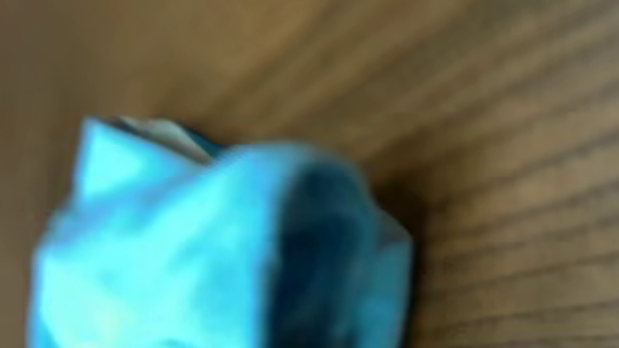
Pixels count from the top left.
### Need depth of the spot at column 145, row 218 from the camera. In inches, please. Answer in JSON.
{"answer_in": 6.9}

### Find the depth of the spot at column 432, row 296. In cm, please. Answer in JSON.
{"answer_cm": 17.3}

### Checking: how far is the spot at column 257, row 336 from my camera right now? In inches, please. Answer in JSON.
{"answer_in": 5.7}

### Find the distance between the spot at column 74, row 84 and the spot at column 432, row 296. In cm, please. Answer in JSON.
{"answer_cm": 23.6}

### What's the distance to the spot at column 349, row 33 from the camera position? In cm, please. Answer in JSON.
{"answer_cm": 19.0}

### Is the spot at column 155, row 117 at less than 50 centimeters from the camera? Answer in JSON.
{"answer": true}

